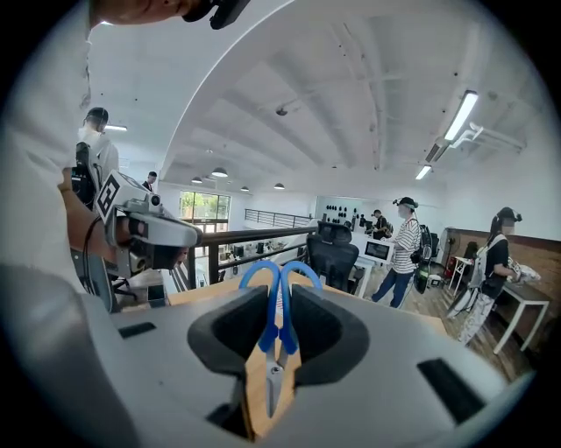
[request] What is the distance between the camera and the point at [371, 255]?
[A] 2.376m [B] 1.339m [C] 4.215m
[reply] [B]
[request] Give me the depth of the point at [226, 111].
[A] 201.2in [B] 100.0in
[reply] [B]
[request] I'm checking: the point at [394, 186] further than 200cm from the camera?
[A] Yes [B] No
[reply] [A]
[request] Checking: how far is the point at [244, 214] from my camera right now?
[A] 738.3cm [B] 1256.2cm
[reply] [A]
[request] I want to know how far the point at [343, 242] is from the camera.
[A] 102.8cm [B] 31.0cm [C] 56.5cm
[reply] [A]
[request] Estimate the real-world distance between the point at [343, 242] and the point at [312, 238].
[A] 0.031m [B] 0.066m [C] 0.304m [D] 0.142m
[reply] [C]
